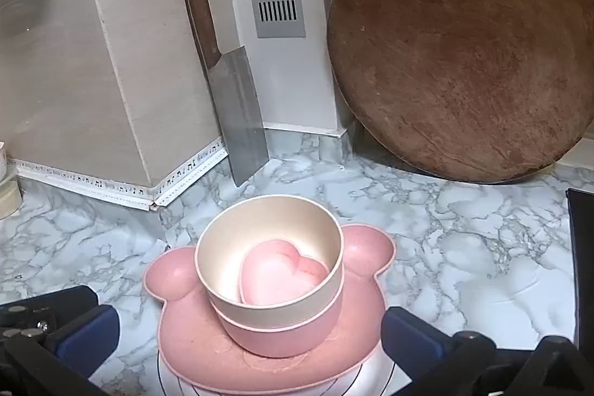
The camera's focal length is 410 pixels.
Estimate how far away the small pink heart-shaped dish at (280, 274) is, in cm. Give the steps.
True size: about 7.0 cm
Edges: (238, 277), (323, 264)
Apparent size = sqrt((323 - 238)^2 + (277 - 264)^2) = 86 px
Depth = focal length * true size / apparent size = 410 * 7.0 / 86 = 33.4 cm
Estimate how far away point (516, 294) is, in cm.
35.1
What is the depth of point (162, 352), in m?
0.32
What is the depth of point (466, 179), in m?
0.52
